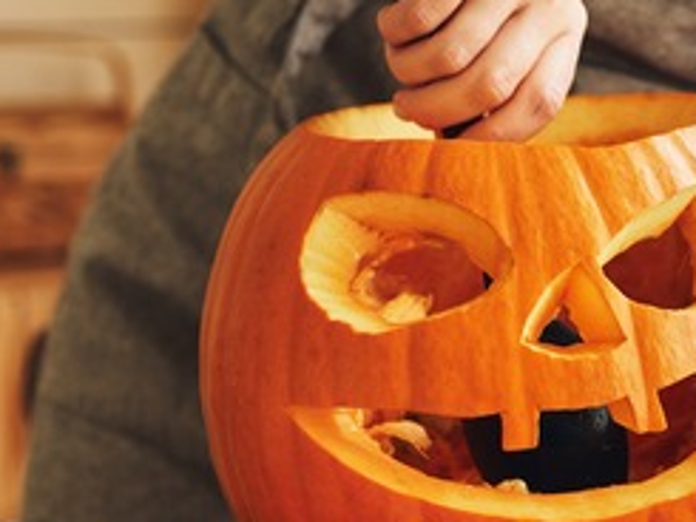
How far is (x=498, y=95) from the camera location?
873 millimetres

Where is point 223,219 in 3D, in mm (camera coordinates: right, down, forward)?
(-74, -25, 1299)

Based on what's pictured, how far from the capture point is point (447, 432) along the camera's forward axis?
0.92m

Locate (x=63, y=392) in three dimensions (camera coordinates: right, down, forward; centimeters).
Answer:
(-18, 8, 136)

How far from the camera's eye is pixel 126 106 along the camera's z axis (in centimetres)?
332

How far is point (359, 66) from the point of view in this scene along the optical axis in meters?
1.24

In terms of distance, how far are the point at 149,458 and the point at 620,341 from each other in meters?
0.55

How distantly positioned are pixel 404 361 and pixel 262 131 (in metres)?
0.44

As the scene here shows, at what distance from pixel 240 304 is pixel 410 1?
0.48ft

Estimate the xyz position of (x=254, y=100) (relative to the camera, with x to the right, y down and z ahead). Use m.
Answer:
(-0.06, -0.10, 1.29)

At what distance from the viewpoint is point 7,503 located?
9.73 feet

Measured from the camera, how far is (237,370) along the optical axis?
2.93ft

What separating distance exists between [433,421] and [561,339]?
0.08 meters

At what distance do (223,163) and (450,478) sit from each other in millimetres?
441

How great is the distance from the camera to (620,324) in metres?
0.83

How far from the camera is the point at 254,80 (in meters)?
1.29

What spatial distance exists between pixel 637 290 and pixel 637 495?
0.13 metres

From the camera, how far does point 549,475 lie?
87 cm
